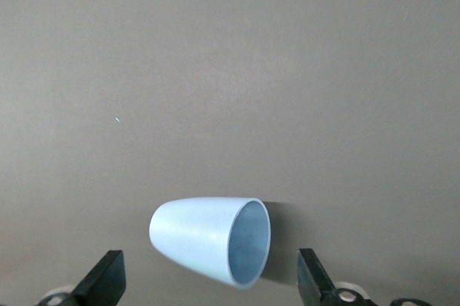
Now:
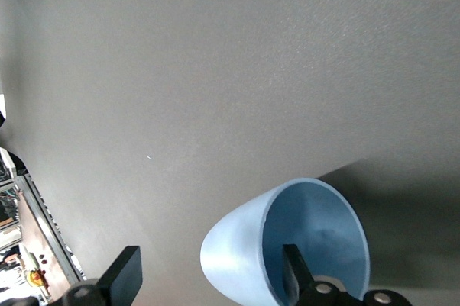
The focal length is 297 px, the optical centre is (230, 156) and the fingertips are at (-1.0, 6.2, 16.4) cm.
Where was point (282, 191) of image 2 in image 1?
[246, 203]
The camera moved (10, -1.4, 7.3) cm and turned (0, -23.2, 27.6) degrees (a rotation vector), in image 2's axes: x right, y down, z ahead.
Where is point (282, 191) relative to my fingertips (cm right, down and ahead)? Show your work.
Match in image 1: (246, 203)
Lens distortion: small
Corrected for the turn = (246, 203) rotated by (0, 23.2, -27.6) degrees = (396, 163)
Shift in x = 396 - 282 = 114 px
Pixels from centre = 396 - 230 = 166 px
Depth = (focal length * move right - pixels from centre * move ahead) / shift = (297 * 10 - 166 * 7.3) / 114 = (2970 - 1211.8) / 114 = 1758.2 / 114 = 15.4 cm
Right of the camera = (x - centre x) * depth / focal length = (282 - 230) * 15.4 / 297 = 2.7 cm
Down from the camera = (y - centre y) * depth / focal length = (191 - 156) * 15.4 / 297 = 1.8 cm
From the fingertips = (right, down, depth) - fingertips = (2.7, 1.8, 15.4) - (-1.0, 6.2, 16.4) = (3.7, -4.4, -1.0) cm
Between the fingers? no
